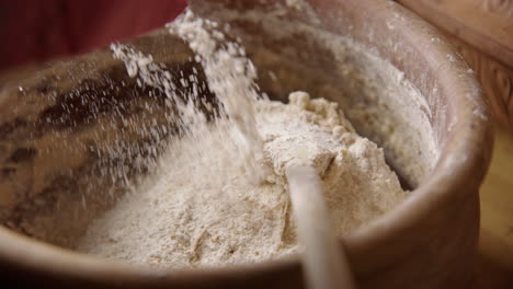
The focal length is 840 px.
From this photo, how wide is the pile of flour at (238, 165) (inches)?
Maybe 8.3 inches.
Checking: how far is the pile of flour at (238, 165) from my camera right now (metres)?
0.607 metres, roughly.
